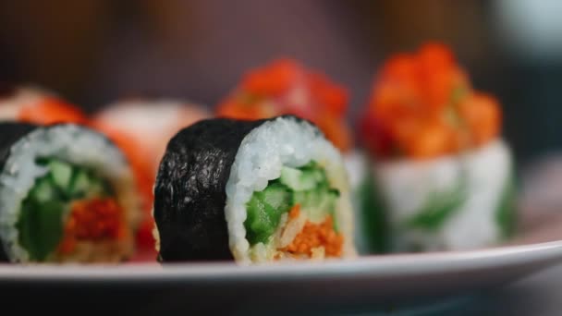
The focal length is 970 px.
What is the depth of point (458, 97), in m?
0.25
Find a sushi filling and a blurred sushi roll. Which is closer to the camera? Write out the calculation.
Sushi filling: pixel (69, 214), depth ≈ 20.5 cm
Blurred sushi roll: pixel (434, 159), depth ≈ 25.3 cm
Compare the depths: 20.5 < 25.3
Closer: sushi filling
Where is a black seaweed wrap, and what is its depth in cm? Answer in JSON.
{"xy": [197, 190], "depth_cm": 17.9}
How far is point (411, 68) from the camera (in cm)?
26.0
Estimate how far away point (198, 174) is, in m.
0.18
